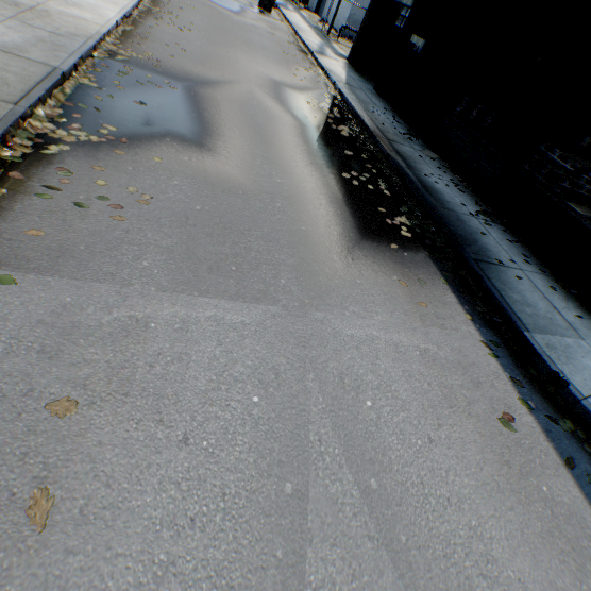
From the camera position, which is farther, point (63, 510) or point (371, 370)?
point (371, 370)

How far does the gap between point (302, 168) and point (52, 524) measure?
22.5 feet

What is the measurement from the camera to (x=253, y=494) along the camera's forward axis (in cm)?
266

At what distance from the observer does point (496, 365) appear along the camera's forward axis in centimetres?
499

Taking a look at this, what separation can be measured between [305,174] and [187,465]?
5992mm

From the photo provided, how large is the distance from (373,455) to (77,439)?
2.53 m

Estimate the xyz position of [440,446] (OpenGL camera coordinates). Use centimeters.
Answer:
(151, -158, -364)

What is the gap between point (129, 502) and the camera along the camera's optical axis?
2323 millimetres

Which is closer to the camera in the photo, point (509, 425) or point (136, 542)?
point (136, 542)

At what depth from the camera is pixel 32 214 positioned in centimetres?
371

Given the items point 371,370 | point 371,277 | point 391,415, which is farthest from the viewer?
point 371,277

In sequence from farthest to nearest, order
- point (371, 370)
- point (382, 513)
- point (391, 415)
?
point (371, 370) > point (391, 415) > point (382, 513)

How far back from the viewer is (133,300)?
344 centimetres

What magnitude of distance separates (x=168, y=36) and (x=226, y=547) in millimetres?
13379

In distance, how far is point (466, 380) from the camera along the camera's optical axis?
452cm

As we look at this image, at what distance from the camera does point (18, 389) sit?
2.52m

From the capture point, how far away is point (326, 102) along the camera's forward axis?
11.9 m

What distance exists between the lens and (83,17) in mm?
8290

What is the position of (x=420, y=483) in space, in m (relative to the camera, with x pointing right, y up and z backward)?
(1.17, -1.76, -3.27)

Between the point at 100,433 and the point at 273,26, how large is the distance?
24.3 meters

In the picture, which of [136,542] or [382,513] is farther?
[382,513]

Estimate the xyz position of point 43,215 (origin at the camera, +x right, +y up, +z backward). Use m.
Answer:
(-2.89, 0.92, -3.76)

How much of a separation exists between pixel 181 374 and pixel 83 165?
3551 millimetres
